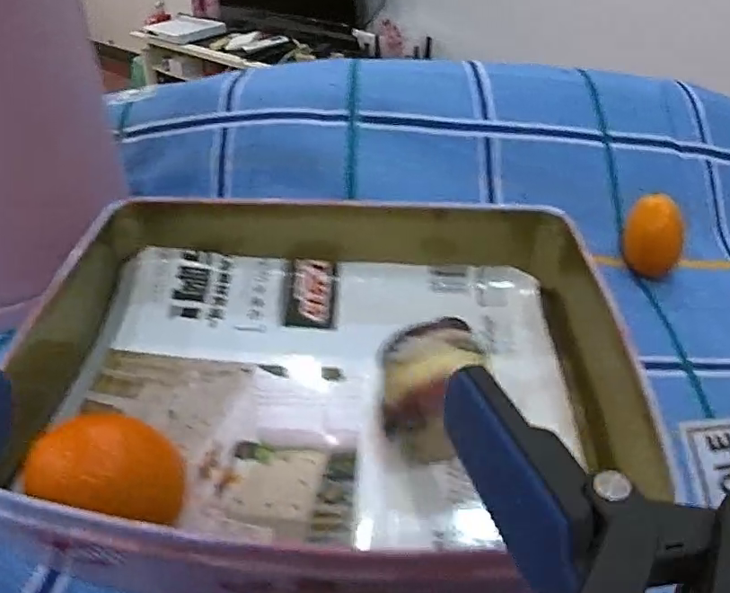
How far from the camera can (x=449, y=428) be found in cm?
11.6

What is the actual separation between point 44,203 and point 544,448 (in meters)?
0.219

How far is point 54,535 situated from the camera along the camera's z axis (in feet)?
0.389

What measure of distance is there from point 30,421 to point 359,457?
0.381 ft

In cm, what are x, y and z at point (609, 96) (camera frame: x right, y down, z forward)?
(16.5, -11.9, 31.6)

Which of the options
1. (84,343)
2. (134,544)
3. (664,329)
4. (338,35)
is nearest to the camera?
(134,544)

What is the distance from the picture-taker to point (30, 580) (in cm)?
13.5

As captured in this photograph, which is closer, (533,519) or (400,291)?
(533,519)

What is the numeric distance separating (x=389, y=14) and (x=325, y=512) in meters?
1.764

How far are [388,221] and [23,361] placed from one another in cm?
15.5

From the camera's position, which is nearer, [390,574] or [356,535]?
[390,574]

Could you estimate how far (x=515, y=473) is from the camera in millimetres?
88

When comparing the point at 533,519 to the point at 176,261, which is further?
the point at 176,261

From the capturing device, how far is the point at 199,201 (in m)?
0.226

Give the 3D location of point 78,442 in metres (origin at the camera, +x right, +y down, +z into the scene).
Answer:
(-0.074, 0.042, 0.131)

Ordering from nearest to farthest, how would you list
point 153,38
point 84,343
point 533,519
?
point 533,519
point 84,343
point 153,38

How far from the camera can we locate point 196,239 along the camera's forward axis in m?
0.242

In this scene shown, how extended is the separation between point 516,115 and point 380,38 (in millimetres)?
1367

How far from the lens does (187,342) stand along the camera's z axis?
0.223 meters

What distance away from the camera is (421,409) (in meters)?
0.170

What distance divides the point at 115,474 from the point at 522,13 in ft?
5.059

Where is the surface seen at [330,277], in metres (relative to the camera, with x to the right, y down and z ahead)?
(-0.016, -0.009, 0.251)

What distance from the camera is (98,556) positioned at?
12.3 cm
